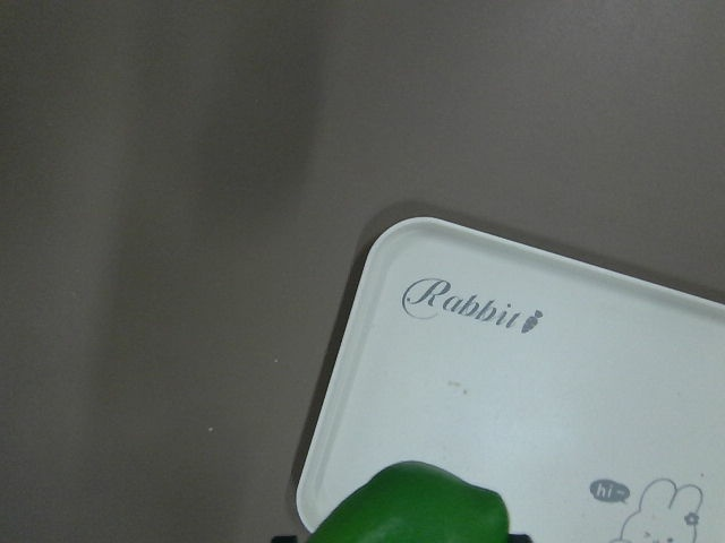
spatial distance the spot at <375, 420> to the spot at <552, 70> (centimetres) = 24
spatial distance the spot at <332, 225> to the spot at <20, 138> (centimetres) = 19
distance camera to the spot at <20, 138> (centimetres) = 31
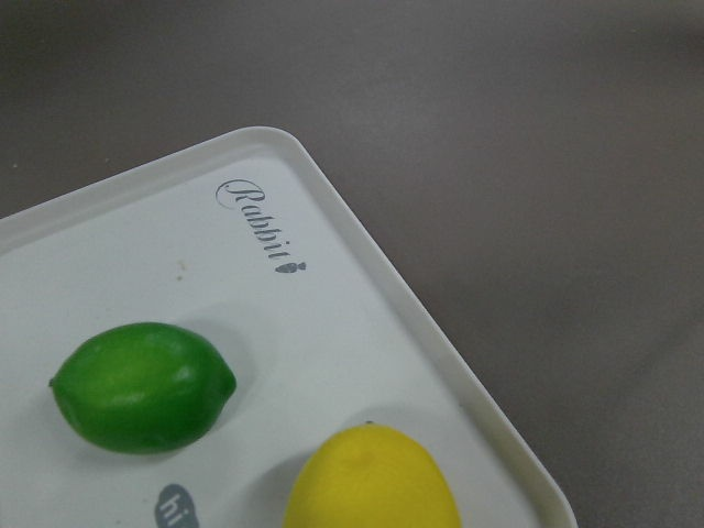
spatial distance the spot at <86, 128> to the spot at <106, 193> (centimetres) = 8
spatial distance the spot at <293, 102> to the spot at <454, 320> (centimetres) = 21
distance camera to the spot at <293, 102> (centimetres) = 37
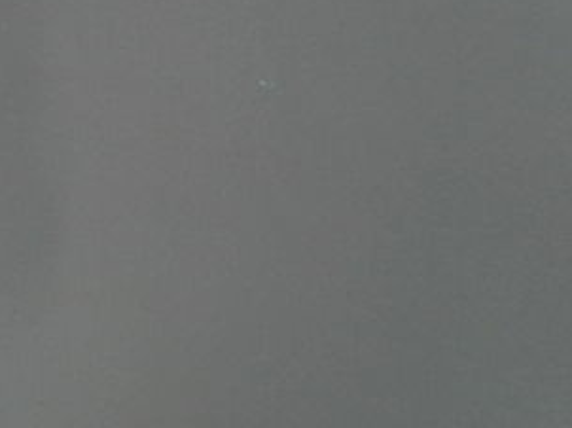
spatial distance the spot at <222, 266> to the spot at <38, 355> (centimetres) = 7
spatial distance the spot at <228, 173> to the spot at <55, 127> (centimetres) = 6
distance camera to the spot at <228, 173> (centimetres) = 28
